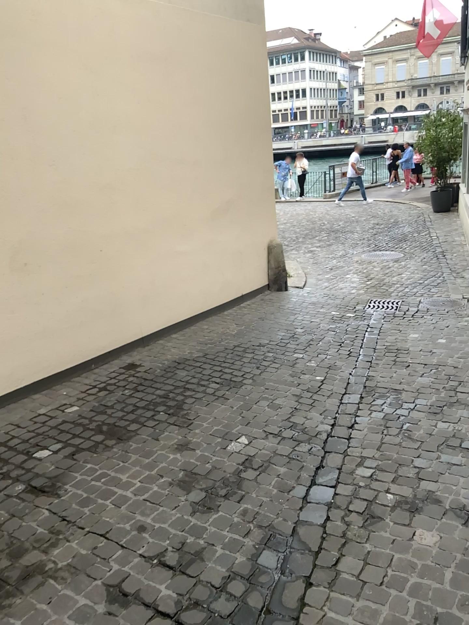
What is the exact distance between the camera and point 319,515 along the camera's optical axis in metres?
2.49

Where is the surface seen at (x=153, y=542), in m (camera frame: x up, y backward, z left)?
(-1.06, -2.34, 0.36)

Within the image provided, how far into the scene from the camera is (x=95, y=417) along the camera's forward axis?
11.8 ft

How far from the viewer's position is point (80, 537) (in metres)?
2.39

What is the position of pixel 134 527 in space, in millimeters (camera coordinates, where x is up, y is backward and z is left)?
(-1034, -2443, 462)

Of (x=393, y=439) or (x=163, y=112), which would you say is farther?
(x=163, y=112)

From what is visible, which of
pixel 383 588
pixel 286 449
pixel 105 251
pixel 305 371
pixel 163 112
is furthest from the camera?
pixel 163 112

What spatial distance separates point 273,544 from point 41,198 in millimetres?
2982

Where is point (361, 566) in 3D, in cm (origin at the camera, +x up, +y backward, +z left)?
(-107, -214, -52)

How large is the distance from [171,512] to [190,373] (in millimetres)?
1857

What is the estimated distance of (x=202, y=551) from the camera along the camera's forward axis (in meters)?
2.27

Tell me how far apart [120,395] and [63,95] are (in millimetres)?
2342

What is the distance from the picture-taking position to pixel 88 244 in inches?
174

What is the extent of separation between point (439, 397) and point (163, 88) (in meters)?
3.64

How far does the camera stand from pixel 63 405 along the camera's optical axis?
3795mm

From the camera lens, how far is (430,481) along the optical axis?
106 inches

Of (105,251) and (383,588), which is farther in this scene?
(105,251)

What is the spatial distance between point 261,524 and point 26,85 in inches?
131

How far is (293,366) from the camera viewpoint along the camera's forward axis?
4.41 m

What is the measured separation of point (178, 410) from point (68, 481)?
101 centimetres

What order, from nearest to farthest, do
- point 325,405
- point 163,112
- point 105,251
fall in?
1. point 325,405
2. point 105,251
3. point 163,112

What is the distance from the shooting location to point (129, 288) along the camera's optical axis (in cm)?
488

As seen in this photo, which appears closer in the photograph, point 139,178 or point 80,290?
point 80,290
